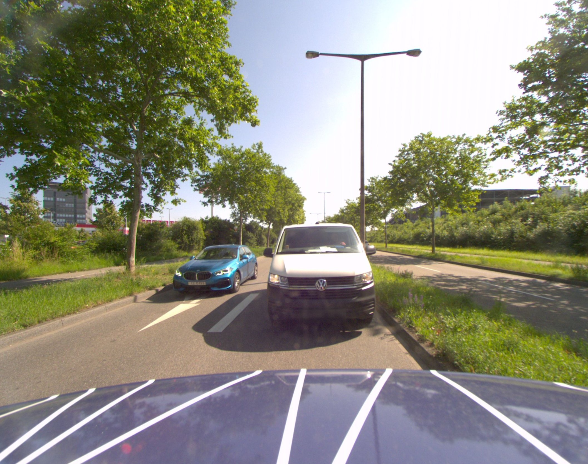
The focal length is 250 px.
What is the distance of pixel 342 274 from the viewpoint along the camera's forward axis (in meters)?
4.13

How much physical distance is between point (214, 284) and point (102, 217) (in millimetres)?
27469

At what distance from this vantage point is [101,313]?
583cm

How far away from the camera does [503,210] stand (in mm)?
34031

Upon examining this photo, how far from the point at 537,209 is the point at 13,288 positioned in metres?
42.2

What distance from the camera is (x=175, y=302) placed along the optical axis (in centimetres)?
715

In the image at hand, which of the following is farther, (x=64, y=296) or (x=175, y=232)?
(x=175, y=232)

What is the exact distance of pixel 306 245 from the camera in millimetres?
6206

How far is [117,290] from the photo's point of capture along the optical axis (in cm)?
743

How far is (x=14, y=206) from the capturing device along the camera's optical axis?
1968cm

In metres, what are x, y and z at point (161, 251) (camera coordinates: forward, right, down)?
(24.36, -12.47, 1.85)

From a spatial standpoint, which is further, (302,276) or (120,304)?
(120,304)

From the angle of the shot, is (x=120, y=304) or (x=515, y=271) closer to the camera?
(x=120, y=304)

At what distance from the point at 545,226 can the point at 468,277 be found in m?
19.5

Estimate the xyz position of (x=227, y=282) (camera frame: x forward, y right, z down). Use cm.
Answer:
(710, -184, 144)

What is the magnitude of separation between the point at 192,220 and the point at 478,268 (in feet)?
88.4

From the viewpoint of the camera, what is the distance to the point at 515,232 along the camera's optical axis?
27.5 m

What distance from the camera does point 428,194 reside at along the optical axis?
80.2 feet

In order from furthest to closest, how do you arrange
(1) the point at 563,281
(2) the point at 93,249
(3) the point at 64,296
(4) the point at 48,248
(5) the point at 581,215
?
1. (5) the point at 581,215
2. (2) the point at 93,249
3. (4) the point at 48,248
4. (1) the point at 563,281
5. (3) the point at 64,296

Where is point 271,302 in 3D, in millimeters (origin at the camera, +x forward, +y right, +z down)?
(3928, -350, 1099)

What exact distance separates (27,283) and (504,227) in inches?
1703

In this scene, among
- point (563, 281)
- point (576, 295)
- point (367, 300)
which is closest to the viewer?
point (367, 300)

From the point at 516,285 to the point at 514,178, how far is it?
6942mm
